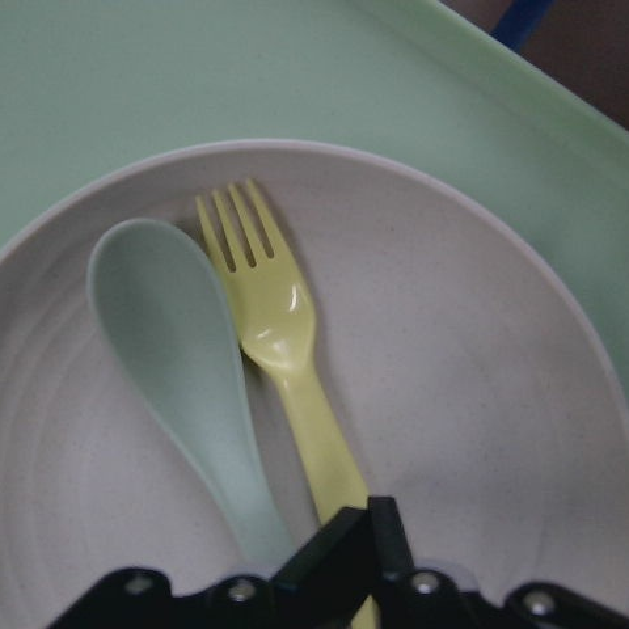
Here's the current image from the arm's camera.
- The spoon seen at column 157, row 300 is not as close as the fork seen at column 271, row 302 to which side edge of the photo, right or left?
- right
- To slide the fork seen at column 271, row 302 toward the spoon seen at column 157, row 300, which way should I push it, right or left, from the camera's view?
- left
